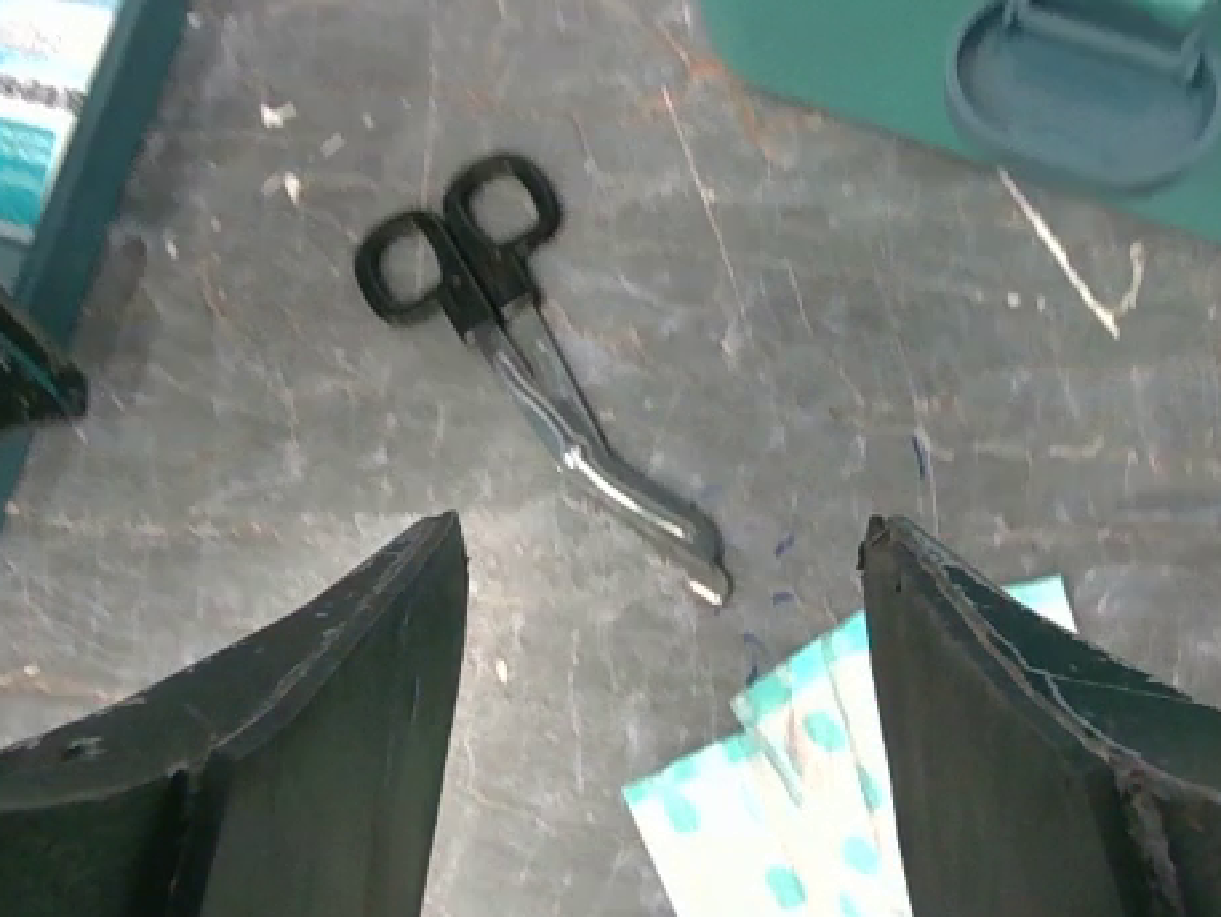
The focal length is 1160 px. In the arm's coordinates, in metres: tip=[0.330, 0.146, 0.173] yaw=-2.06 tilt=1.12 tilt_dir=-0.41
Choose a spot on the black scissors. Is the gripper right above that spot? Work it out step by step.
Black scissors: at (486, 291)
Where the gripper would land: (756, 607)
Gap right in the picture: about -0.075 m
Gap up in the picture: about 0.089 m
Picture right, in the arm's axes = (cos(yaw), sin(yaw)) = (cos(-2.06), sin(-2.06)) = (-0.470, -0.883)
Picture up, in the arm's axes = (-sin(yaw), cos(yaw)) = (0.883, -0.470)
Move = gap right * picture right + gap up * picture up = -0.075 * (-0.470, -0.883) + 0.089 * (0.883, -0.470) = (0.114, 0.024) m
New position = tip + move = (0.330, 0.146) + (0.114, 0.024) = (0.444, 0.170) m
Distance to move = sqrt(0.114^2 + 0.024^2) = 0.116 m
Lined up (within 0.02 m)? 0.116 >= 0.02, so no
